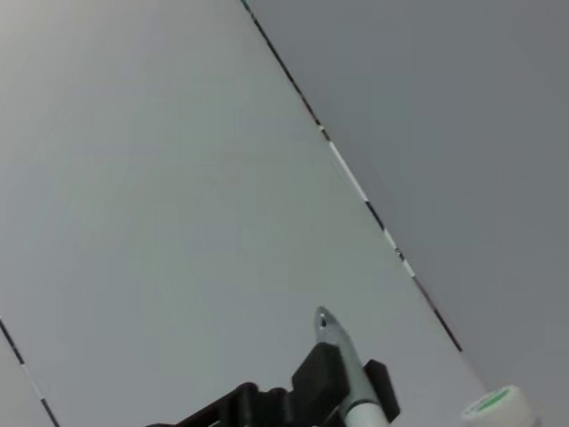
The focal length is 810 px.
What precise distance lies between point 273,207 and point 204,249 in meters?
0.088

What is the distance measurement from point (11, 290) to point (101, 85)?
233 millimetres

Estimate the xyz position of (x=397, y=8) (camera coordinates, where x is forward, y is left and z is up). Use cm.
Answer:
(70.1, -9.6, 17.3)

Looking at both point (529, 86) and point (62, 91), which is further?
point (62, 91)

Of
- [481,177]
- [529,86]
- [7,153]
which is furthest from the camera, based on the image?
[7,153]

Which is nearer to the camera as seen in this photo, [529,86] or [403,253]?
[529,86]

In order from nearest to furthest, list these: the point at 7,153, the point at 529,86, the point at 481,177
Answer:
the point at 529,86, the point at 481,177, the point at 7,153

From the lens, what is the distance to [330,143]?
35.34 inches

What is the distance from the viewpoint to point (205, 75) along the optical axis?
2.895 ft

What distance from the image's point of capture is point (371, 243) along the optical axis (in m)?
0.882

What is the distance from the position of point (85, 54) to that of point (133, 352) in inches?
12.49

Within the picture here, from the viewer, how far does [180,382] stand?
2.608ft

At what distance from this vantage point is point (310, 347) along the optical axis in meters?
0.837

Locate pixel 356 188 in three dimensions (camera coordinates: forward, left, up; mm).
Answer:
(893, -78, 27)

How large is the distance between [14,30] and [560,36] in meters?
0.546

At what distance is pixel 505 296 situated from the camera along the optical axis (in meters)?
0.768

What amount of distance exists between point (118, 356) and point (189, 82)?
301 millimetres

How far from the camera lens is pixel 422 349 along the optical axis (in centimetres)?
86.7

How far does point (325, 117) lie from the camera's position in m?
0.882

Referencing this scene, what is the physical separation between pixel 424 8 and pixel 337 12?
0.123 m

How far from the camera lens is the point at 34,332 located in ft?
2.531

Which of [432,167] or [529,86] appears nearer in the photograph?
[529,86]

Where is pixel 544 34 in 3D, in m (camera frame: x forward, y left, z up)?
(0.586, -0.181, 0.125)
